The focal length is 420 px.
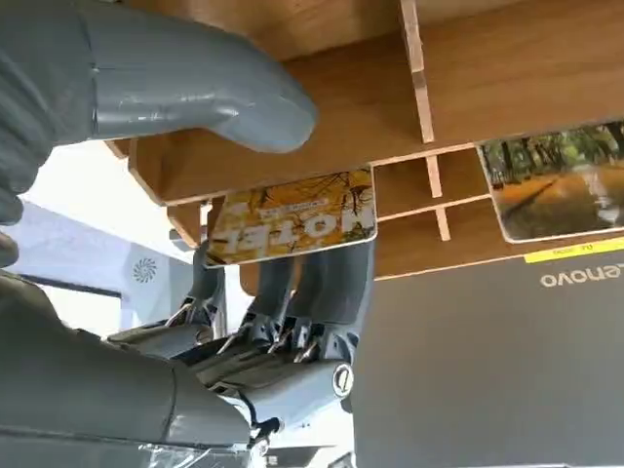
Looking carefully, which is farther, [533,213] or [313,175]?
[313,175]

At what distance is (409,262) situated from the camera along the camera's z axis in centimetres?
17.5

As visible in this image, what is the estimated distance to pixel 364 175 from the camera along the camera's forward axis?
0.136 m

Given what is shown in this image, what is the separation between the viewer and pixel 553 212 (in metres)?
0.091

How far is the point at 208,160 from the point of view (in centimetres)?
15.5

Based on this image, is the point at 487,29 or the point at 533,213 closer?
the point at 533,213

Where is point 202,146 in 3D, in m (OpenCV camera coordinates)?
(-0.041, -0.033, 0.159)

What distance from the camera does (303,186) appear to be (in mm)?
142

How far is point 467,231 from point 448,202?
0.029 m

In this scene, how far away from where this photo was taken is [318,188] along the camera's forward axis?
0.139 m

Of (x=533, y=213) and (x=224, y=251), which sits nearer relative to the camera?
(x=533, y=213)

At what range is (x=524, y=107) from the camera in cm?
11.9

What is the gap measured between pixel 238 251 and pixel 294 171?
0.032m

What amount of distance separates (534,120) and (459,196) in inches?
1.55

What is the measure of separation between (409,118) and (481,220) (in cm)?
6.1

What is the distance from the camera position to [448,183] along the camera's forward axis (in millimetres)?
152

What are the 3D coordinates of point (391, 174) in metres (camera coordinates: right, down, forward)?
(0.030, -0.023, 0.161)

